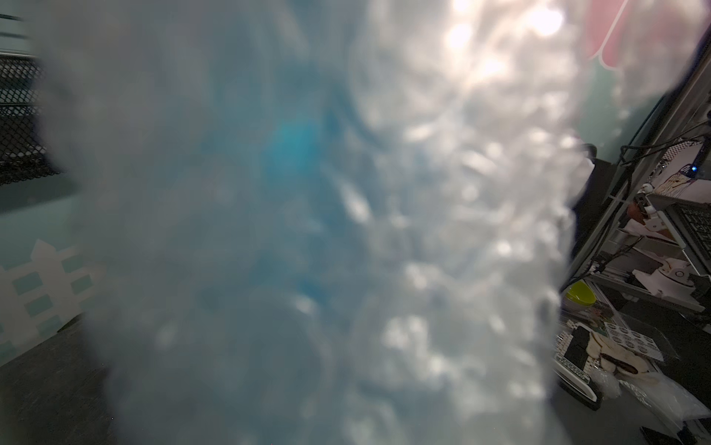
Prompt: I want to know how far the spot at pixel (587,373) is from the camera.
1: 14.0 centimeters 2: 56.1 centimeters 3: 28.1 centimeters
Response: 2: 56.1 centimeters

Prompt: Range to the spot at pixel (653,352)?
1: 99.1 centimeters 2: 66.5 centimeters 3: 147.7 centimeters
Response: 2: 66.5 centimeters

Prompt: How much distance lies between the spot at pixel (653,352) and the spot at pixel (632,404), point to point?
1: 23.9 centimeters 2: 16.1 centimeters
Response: 1: 23.9 centimeters

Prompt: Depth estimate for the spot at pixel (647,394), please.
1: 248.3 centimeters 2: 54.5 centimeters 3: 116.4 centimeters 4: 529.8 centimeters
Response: 2: 54.5 centimeters

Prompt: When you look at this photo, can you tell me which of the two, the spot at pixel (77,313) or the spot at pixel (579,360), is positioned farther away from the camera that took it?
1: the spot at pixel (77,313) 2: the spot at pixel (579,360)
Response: 2: the spot at pixel (579,360)

